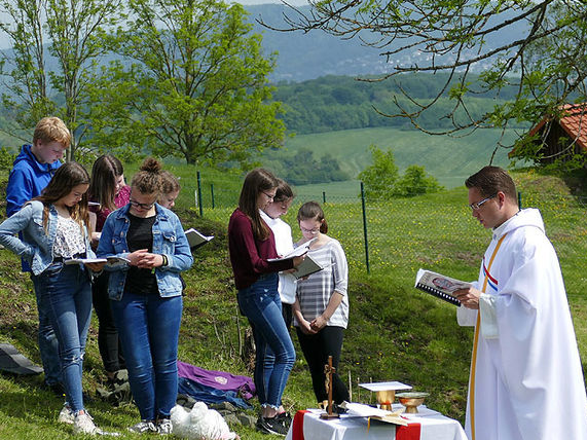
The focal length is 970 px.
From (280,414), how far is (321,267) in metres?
1.51

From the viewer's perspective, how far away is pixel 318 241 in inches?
350

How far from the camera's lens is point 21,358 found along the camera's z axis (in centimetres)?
929

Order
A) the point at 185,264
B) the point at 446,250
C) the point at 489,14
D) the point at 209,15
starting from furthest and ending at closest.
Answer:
1. the point at 209,15
2. the point at 446,250
3. the point at 489,14
4. the point at 185,264

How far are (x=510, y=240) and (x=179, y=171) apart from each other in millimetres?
33045

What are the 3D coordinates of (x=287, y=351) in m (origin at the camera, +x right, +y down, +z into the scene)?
(-0.05, 1.14, 8.43)

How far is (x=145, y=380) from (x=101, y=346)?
172 centimetres

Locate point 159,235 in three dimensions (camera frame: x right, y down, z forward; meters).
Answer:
(-1.05, 0.13, 7.62)

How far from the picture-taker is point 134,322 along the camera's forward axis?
7.61 m

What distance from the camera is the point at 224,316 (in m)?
13.3

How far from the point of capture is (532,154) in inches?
493

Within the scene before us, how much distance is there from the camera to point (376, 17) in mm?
12104

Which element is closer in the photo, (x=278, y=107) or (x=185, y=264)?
(x=185, y=264)

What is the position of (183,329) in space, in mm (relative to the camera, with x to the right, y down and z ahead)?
(-1440, 1434, 12666)

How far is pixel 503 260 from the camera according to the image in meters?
6.17

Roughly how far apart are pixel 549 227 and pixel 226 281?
20006 mm

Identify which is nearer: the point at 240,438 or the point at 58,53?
the point at 240,438

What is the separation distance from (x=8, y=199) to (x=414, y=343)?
7.61 meters

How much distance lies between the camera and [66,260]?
24.3 ft

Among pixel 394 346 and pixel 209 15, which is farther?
pixel 209 15

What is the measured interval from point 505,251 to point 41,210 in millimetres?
3556

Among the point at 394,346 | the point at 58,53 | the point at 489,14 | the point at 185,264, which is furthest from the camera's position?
the point at 58,53

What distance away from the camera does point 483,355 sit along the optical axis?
6.22 m
